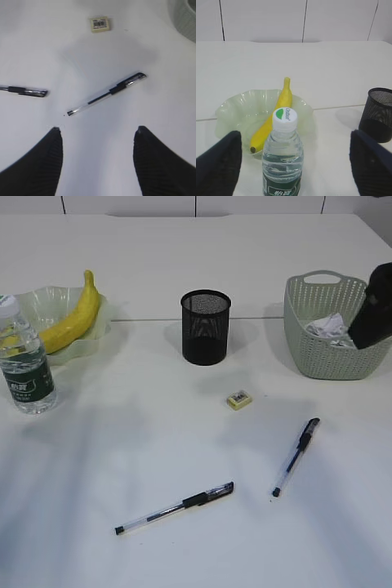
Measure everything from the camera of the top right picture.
### From the wrist camera view, how far is the bottle at 282,163 from the fingertips? In inches, please. No need to be exact.
6

